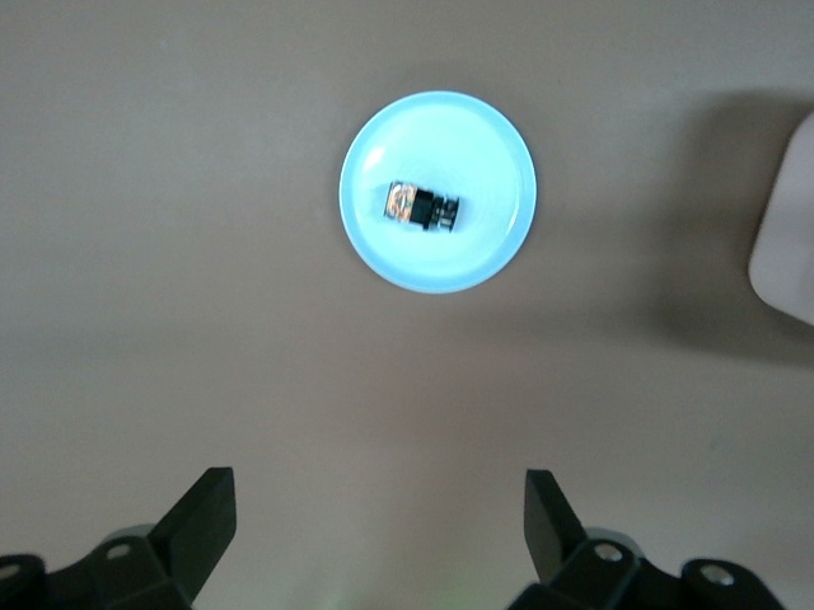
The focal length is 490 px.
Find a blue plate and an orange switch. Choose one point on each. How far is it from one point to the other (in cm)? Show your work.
Blue plate: pixel (497, 145), depth ≈ 46.4 cm
Orange switch: pixel (422, 206), depth ≈ 45.5 cm
Difference across the image ≈ 9.3 cm
Depth difference = 46.4 − 45.5 = 0.9 cm
Straight-line distance = √(difference across the image² + depth difference²) = √(9.3² + 0.9²) = 9.3 cm
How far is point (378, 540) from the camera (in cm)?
59.4
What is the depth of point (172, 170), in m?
0.487
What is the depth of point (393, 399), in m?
0.544
